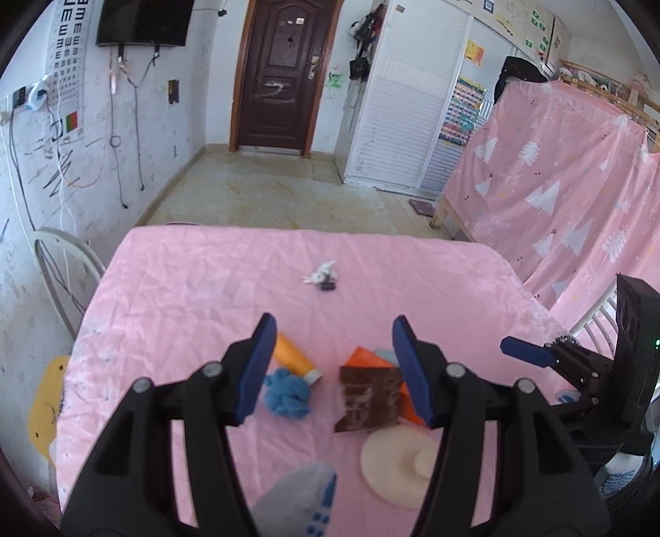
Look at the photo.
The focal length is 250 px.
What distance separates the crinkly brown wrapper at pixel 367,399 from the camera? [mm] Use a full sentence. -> The crinkly brown wrapper at pixel 367,399 lies at roughly 139 mm from the camera.
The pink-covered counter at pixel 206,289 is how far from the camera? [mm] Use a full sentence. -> The pink-covered counter at pixel 206,289 appears at a camera distance of 215 mm.
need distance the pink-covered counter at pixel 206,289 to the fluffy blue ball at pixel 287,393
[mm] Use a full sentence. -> Taking depth into account, the pink-covered counter at pixel 206,289 and the fluffy blue ball at pixel 287,393 are 128 mm apart.
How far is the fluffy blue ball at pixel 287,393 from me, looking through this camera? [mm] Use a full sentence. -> The camera sees the fluffy blue ball at pixel 287,393 at a depth of 141 mm.
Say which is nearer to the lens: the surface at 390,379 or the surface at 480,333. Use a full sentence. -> In the depth comparison of the surface at 390,379 and the surface at 480,333, the closer one is the surface at 390,379.
